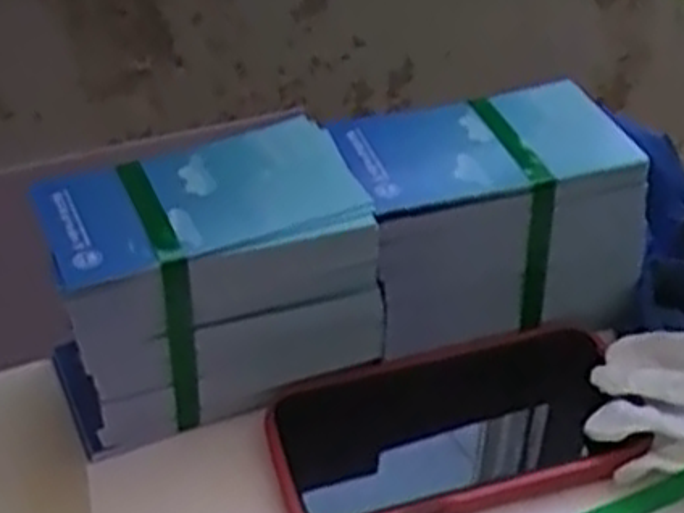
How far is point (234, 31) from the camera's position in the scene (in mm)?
1024

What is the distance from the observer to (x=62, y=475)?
487 millimetres

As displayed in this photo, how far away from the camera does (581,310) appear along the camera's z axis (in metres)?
0.545

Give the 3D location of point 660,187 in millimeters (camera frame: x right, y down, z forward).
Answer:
(179, -38, 594)

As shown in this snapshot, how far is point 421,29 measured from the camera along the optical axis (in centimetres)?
111.0

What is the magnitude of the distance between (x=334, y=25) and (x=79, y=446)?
0.653 m

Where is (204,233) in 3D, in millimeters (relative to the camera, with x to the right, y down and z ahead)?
(-61, -10, 470)

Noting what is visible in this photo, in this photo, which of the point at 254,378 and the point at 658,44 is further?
the point at 658,44

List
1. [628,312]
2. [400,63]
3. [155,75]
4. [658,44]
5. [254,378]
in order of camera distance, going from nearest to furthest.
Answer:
[254,378] → [628,312] → [155,75] → [400,63] → [658,44]

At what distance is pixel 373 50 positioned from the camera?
1.098 m

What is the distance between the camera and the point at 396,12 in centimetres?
108.2

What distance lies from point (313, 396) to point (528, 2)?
0.761 m

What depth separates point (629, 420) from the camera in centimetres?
47.7

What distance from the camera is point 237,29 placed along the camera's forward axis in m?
1.024

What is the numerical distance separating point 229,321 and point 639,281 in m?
0.219

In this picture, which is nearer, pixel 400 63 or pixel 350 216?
pixel 350 216

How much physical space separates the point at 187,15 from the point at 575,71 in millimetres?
474

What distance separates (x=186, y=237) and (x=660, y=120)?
0.949 metres

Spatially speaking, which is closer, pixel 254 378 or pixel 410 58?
pixel 254 378

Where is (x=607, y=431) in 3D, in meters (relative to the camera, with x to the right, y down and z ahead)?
(0.120, 0.079, 0.479)

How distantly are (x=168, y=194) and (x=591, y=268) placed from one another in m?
0.213

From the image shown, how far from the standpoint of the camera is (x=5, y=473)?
1.598ft

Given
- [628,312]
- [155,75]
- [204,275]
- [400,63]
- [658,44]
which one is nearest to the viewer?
[204,275]
